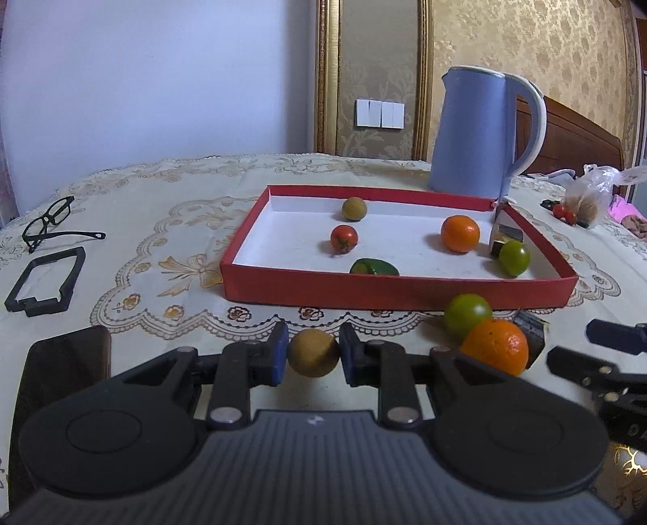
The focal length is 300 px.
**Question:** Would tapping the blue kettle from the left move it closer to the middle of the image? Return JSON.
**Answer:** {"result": "no"}

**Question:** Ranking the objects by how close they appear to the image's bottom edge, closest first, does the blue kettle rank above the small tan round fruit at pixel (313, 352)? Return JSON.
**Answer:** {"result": "no"}

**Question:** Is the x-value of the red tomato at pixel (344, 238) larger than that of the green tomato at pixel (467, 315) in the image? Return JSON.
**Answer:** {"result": "no"}

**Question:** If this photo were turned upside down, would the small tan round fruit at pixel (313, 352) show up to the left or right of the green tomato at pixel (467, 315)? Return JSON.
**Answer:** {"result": "right"}

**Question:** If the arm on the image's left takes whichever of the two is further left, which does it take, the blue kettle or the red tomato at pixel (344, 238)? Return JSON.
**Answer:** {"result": "the red tomato"}

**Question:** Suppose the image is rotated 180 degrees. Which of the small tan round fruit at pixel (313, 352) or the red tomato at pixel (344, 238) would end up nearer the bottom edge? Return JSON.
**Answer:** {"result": "the red tomato"}

